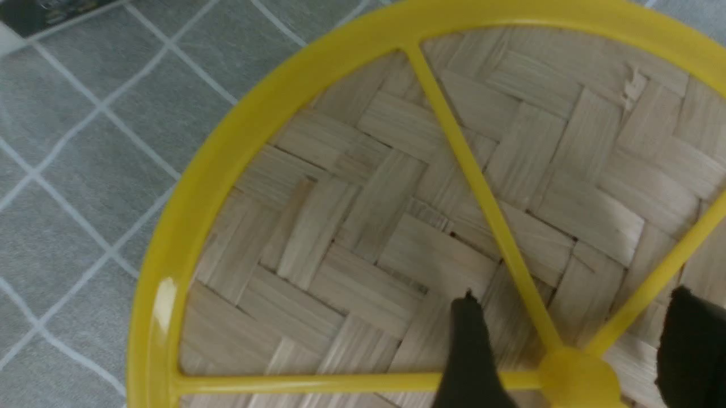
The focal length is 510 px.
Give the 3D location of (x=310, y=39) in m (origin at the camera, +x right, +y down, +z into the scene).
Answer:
(-0.029, -0.080, 0.237)

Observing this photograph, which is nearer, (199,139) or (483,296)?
(483,296)

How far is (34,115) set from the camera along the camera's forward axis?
23.1 centimetres

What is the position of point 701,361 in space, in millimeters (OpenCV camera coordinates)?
(61, 28, 96)

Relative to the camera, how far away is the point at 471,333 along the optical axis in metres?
0.10

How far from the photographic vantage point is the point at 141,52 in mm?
233

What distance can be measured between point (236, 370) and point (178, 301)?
2.5 cm

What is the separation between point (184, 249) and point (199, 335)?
2.4 centimetres

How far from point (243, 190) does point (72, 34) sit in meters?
0.15

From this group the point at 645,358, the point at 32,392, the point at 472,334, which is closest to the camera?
the point at 472,334

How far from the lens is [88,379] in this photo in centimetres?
21.3

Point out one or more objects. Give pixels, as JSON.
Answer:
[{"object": "lid", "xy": [397, 226]}]

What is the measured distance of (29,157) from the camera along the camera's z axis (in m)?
0.23

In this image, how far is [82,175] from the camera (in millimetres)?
226

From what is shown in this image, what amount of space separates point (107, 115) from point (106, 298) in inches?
3.17

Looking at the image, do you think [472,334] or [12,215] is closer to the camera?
[472,334]

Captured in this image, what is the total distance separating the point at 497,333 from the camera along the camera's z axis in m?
0.14

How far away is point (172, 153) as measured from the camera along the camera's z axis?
0.23 metres
